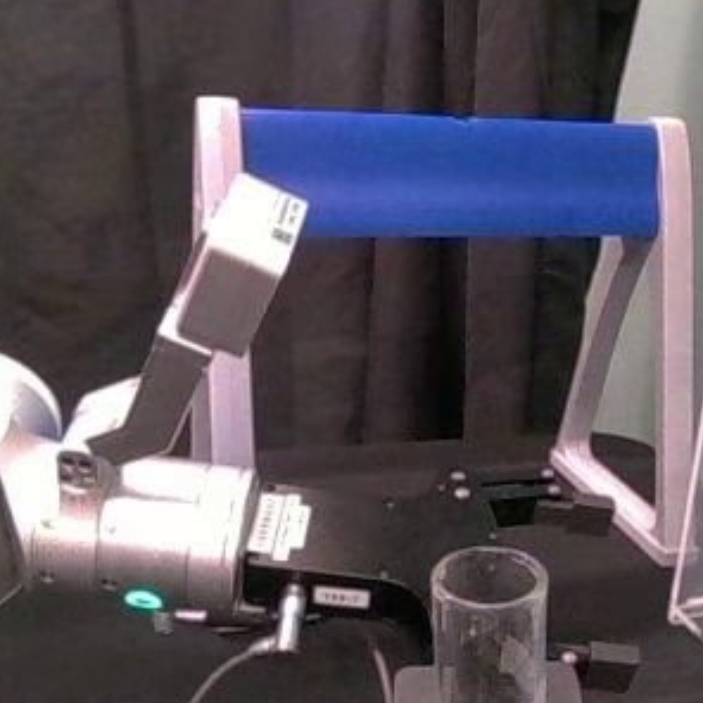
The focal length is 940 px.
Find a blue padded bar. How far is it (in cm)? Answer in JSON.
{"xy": [376, 174], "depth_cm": 51.7}
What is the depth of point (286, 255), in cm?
26.7
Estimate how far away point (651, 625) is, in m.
0.537
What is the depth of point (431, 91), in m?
1.006
